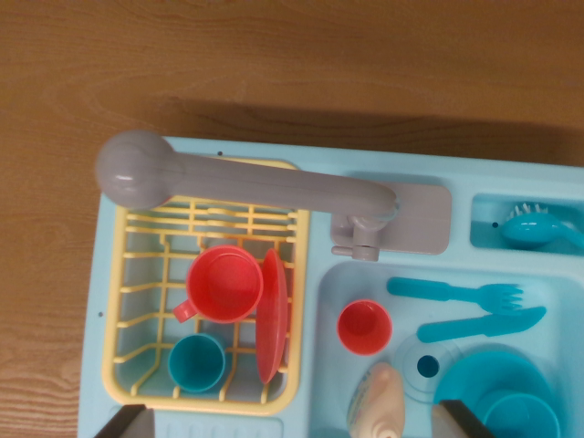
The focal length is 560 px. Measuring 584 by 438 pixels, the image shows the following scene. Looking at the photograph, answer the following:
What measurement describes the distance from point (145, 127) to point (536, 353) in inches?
15.56

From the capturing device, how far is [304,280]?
0.402 meters

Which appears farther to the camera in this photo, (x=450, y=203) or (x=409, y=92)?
(x=409, y=92)

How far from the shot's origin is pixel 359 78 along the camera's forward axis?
1.697 ft

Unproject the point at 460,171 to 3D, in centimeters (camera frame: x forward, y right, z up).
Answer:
(41.0, 12.0, 4.0)

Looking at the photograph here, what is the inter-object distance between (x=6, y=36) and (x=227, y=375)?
37.9cm

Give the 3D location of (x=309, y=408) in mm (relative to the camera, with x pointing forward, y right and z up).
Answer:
(407, 10, -133)

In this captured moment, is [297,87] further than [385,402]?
Yes

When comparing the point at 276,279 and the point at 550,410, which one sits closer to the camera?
the point at 276,279

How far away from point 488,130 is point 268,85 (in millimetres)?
207

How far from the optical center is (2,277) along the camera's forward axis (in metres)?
0.516

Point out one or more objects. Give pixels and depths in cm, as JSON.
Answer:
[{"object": "teal cup", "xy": [196, 362], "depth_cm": 44.3}, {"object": "red plate", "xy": [271, 315], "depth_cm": 40.6}, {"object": "red cup", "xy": [224, 283], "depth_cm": 45.8}, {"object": "brown wood-grain table", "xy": [274, 64], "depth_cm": 52.0}]

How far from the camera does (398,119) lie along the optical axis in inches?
20.29

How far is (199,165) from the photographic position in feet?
0.750

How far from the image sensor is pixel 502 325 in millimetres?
459

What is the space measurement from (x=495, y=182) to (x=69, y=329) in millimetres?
386

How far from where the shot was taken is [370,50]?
518mm

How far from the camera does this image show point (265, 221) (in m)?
0.447
